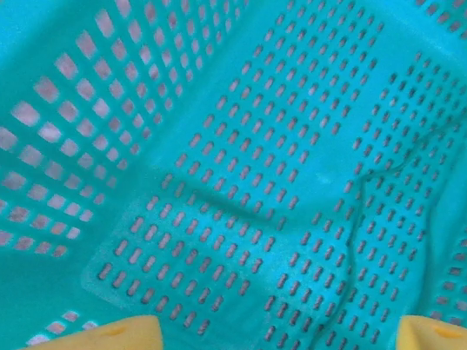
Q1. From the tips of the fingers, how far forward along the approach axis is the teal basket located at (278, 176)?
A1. Approx. 5.3 inches

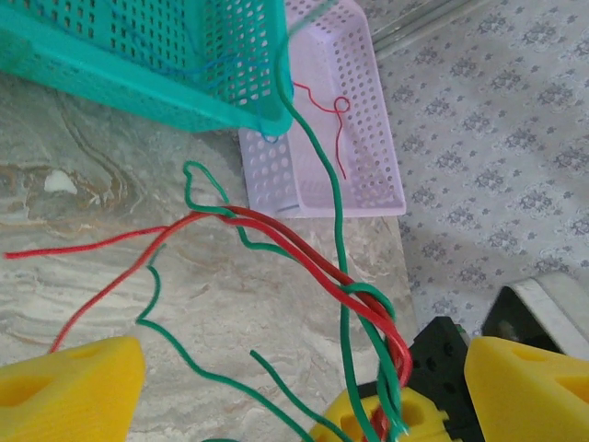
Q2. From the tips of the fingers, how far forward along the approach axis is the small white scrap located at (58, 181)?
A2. Approx. 7.2 inches

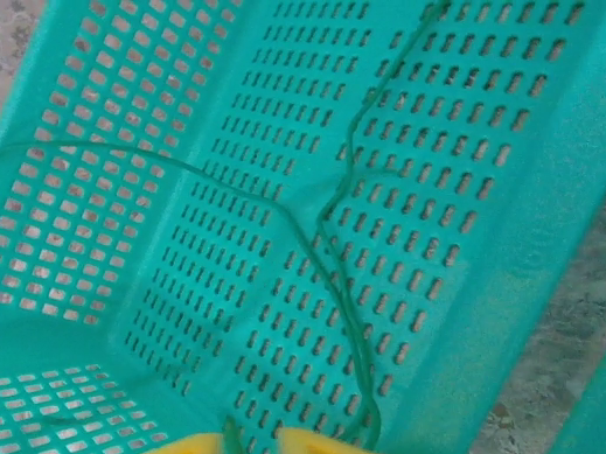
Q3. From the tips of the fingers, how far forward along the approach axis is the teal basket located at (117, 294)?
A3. Approx. 7.7 inches

